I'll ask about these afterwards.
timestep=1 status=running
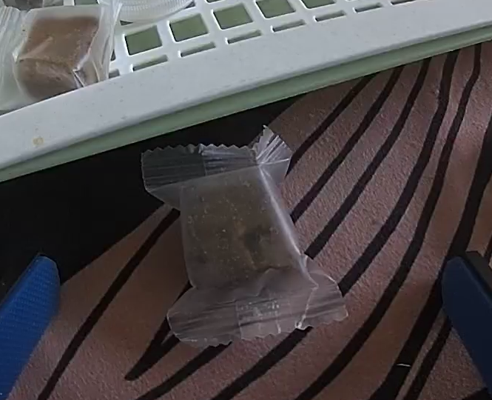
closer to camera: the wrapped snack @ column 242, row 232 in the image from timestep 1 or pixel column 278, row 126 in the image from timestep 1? The wrapped snack @ column 242, row 232 in the image from timestep 1 is the nearer one.
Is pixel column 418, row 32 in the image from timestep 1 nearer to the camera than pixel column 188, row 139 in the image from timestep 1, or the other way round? It's pixel column 418, row 32 in the image from timestep 1.
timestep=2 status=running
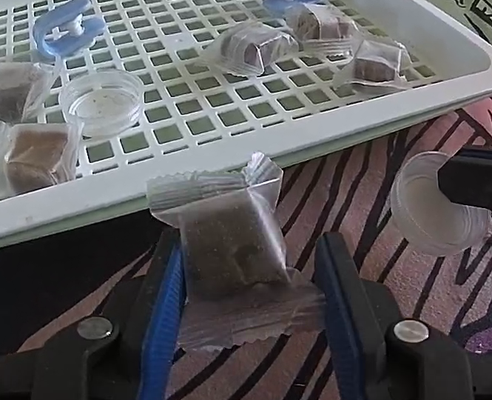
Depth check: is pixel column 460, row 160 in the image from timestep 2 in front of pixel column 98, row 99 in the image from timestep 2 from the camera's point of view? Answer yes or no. yes
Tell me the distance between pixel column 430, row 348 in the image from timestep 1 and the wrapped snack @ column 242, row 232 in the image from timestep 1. It's about 0.06 m.
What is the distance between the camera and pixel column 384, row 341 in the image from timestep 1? The depth is 0.11 m.
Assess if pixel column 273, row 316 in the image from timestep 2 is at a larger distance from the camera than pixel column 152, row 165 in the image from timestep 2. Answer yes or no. no
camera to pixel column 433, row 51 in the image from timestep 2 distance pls The camera is 0.26 m from pixel column 433, row 51 in the image from timestep 2.
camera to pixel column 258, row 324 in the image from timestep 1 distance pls Close to 0.10 m.
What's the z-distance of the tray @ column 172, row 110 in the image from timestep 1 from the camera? About 0.10 m from the camera.
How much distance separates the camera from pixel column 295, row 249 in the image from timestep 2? 0.18 m.
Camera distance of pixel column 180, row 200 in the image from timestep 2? That's 0.12 m.
